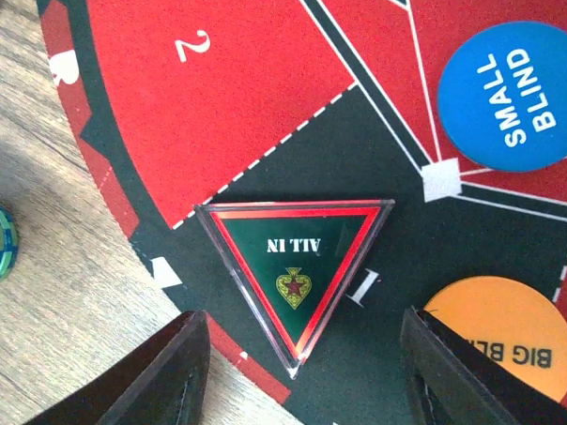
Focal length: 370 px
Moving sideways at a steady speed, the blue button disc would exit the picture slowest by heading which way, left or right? left
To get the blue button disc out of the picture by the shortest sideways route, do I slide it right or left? right
